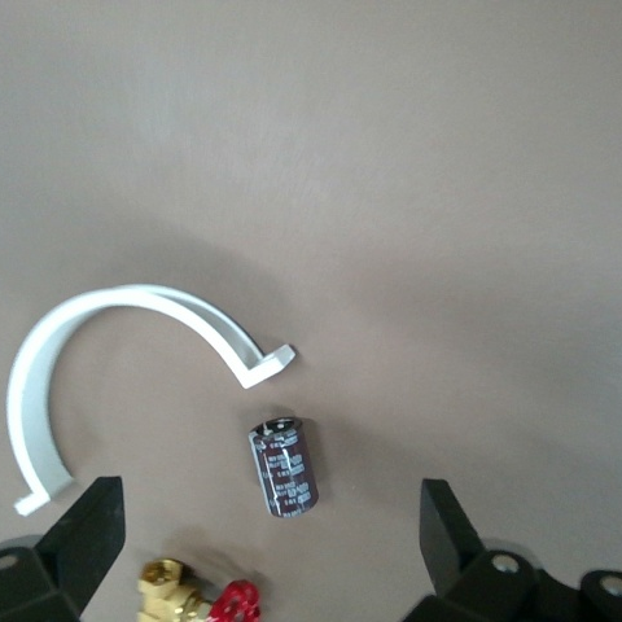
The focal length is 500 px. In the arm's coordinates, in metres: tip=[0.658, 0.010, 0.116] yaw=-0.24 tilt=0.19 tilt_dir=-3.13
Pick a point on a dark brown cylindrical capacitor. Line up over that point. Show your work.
Dark brown cylindrical capacitor: pixel (277, 441)
Spot straight below the gripper: (323, 398)
Gap right in the image ≈ -0.021 m
Gap up in the image ≈ -0.016 m
Image right, in the arm's axes = (cos(yaw), sin(yaw)) = (cos(-0.24), sin(-0.24)) = (0.971, -0.238)
Image up, in the arm's axes = (-sin(yaw), cos(yaw)) = (0.238, 0.971)
Move = gap right * image right + gap up * image up = -0.021 * (0.971, -0.238) + (-0.016) * (0.238, 0.971) = (-0.024, -0.011) m
Goal = tip + move = (0.658, 0.010) + (-0.024, -0.011) = (0.634, -0.001) m
Distance to move = sqrt((-0.024)^2 + (-0.011)^2) = 0.026 m
Lined up to begin with (within 0.02 m)? 0.026 >= 0.02, so no
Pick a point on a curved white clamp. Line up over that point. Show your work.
Curved white clamp: pixel (47, 476)
Spot straight below the gripper: (323, 398)
Gap right in the image ≈ -0.171 m
Gap up in the image ≈ -0.052 m
Image right, in the arm's axes = (cos(yaw), sin(yaw)) = (cos(-0.24), sin(-0.24)) = (0.971, -0.238)
Image up, in the arm's axes = (-sin(yaw), cos(yaw)) = (0.238, 0.971)
Move = gap right * image right + gap up * image up = -0.171 * (0.971, -0.238) + (-0.052) * (0.238, 0.971) = (-0.178, -0.010) m
Goal = tip + move = (0.658, 0.010) + (-0.178, -0.010) = (0.480, 0.000) m
Distance to move = sqrt((-0.178)^2 + (-0.010)^2) = 0.178 m
Lined up to begin with (within 0.02 m)? 0.178 >= 0.02, so no
